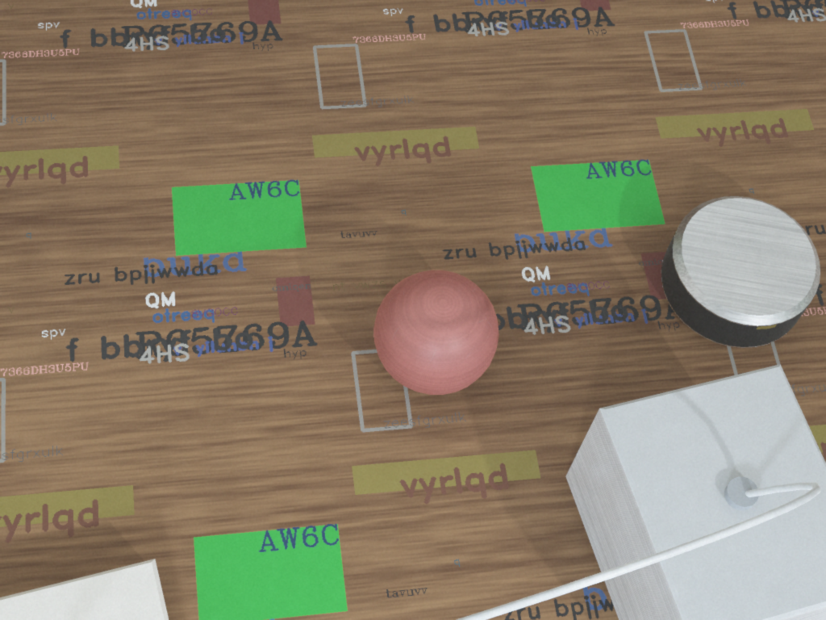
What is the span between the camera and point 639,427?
26.84 inches

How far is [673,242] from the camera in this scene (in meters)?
0.807

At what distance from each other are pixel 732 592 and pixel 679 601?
0.082 feet

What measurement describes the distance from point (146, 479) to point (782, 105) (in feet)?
1.508

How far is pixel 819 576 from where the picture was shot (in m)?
0.654

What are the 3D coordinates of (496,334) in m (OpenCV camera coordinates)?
(0.044, 0.013, 0.751)

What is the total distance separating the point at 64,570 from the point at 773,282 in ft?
1.350

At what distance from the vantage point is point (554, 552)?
744 mm

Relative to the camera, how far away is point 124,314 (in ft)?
2.580

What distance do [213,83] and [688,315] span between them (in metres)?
0.317

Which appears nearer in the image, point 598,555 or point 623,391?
point 598,555

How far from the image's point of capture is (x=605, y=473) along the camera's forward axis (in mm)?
699

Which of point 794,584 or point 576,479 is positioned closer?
point 794,584

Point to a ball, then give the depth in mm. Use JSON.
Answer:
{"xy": [435, 332], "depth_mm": 728}

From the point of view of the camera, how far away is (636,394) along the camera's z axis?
793 millimetres

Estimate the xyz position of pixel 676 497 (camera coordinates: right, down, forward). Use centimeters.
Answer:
(12.3, 8.8, 66.6)

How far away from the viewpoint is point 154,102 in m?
0.857
